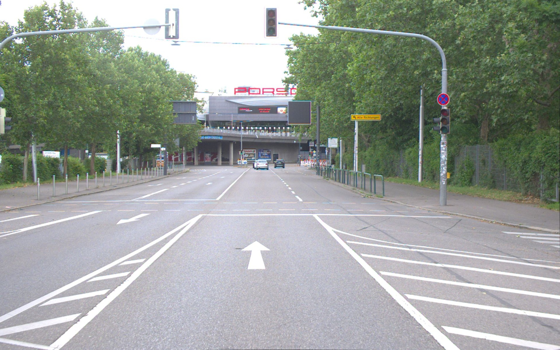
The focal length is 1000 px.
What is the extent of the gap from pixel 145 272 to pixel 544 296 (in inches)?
214

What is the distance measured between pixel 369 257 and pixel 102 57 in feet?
175

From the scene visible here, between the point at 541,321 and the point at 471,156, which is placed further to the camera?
the point at 471,156

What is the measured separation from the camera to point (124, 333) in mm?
8976

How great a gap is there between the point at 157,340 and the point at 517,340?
311cm

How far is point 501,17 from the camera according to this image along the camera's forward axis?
35.2 metres

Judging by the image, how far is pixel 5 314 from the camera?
10071 millimetres

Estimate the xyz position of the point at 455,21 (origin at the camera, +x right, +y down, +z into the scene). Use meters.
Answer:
(6.64, -5.56, 37.35)

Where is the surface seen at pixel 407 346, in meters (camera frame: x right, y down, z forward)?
(1.07, 1.45, 8.33)

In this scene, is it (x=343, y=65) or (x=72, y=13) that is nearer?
(x=72, y=13)

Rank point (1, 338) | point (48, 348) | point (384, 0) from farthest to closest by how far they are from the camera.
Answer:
point (384, 0) → point (1, 338) → point (48, 348)

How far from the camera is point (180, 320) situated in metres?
9.67

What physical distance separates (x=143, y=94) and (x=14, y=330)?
70.2 m

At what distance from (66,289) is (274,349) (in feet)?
15.0

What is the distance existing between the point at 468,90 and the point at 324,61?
33992 millimetres

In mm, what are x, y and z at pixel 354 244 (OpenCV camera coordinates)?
(1415, 1348, 18489)

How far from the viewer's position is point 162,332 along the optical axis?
9.04 metres

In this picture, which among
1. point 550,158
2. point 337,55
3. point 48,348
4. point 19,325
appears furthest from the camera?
point 337,55

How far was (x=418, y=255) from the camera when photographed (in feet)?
54.7

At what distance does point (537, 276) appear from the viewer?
13.9m

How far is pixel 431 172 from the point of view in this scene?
5675cm

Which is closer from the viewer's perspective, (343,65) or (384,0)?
(384,0)

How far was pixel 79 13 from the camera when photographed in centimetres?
5456
